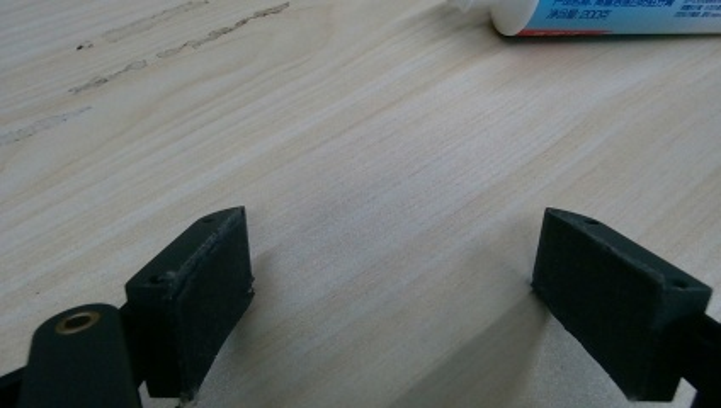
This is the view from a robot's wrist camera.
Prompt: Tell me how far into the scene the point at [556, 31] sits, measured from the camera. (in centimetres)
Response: About 14.1 centimetres

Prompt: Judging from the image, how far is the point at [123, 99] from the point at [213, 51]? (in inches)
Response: About 1.5 inches

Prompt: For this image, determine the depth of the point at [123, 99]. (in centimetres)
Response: About 13.7 centimetres

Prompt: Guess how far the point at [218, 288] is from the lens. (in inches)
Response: About 2.9 inches

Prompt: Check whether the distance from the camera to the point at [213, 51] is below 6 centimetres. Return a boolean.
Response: False

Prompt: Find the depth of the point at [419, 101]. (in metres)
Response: About 0.137 metres

